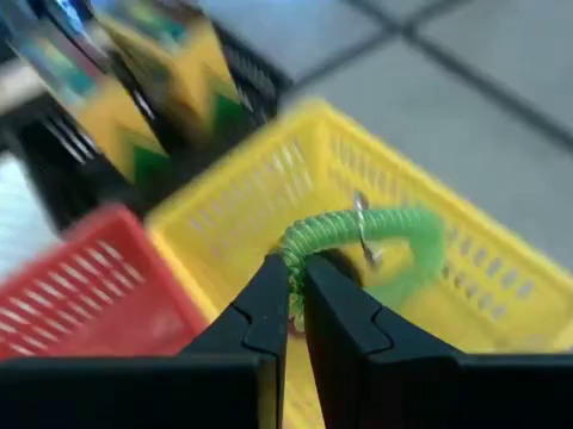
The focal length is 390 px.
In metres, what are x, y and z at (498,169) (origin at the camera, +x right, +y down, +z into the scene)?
(0.212, -0.045, 0.401)

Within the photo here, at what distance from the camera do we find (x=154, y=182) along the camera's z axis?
21.3 centimetres

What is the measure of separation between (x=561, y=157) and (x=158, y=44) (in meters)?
0.399

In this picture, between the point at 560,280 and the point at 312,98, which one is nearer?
the point at 560,280

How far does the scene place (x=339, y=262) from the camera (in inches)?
8.17

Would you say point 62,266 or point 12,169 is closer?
point 62,266

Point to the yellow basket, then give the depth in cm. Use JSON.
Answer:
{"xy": [482, 280], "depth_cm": 18.5}

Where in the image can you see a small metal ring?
(363,230)

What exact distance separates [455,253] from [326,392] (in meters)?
0.129

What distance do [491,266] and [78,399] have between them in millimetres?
179

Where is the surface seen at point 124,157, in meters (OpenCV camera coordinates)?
(-0.088, -0.031, 0.207)

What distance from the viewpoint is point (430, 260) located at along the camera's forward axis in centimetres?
13.4

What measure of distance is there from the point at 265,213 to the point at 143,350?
101 mm

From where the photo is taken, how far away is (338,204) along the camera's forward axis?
0.238 m

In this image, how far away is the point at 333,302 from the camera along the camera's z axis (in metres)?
0.079

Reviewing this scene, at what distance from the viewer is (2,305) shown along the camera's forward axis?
180mm

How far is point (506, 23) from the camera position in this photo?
51.0 cm

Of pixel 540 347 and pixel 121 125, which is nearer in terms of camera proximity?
pixel 540 347

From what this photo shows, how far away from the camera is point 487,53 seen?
487 millimetres
